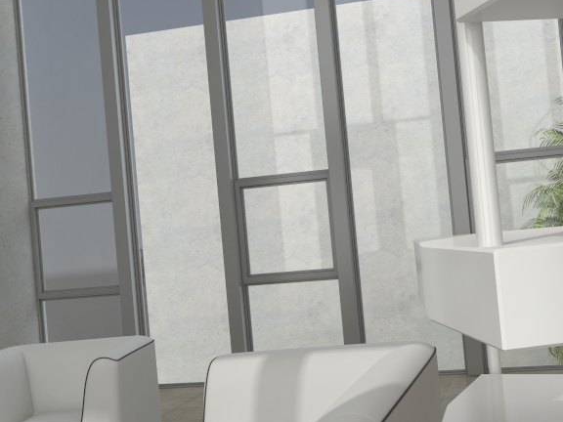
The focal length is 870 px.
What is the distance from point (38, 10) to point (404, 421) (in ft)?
19.4

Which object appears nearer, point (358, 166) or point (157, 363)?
point (358, 166)

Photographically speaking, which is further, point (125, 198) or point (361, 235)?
point (125, 198)

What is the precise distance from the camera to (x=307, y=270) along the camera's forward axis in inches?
267

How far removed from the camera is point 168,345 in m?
7.14

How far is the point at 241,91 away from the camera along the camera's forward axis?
6.94m

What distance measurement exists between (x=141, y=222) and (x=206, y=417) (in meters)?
3.83

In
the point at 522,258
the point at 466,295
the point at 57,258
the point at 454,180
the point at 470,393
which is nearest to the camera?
the point at 522,258

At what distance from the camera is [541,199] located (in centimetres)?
626

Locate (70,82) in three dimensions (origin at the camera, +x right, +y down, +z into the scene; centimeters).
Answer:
(-176, -108, 738)

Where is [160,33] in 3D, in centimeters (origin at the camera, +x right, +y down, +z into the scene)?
(-98, -145, 714)

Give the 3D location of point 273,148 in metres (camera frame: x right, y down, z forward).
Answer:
(-0.06, -0.49, 6.87)

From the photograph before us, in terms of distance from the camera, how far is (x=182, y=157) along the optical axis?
7.09 metres

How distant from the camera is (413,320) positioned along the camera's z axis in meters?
6.55

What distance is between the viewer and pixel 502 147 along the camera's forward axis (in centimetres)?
634

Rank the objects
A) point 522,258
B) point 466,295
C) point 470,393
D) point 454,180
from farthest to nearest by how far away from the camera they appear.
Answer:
point 454,180 > point 470,393 > point 466,295 > point 522,258

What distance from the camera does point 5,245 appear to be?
23.3ft

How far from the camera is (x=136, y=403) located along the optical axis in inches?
167

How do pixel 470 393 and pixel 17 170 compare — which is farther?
pixel 17 170

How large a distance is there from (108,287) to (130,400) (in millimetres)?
3218

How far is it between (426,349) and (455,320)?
9.24ft

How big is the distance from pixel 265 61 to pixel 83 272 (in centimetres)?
232

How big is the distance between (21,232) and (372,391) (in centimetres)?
535
